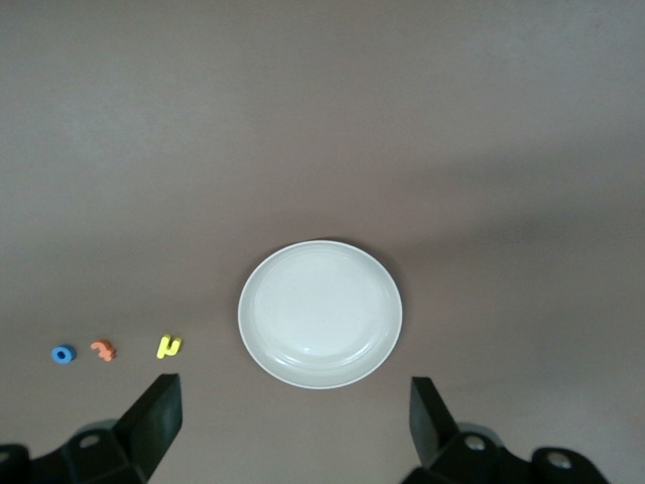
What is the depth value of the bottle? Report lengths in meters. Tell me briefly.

I don't see any bottle in this image.

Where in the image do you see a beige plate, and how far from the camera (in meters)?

(319, 315), 0.494 m

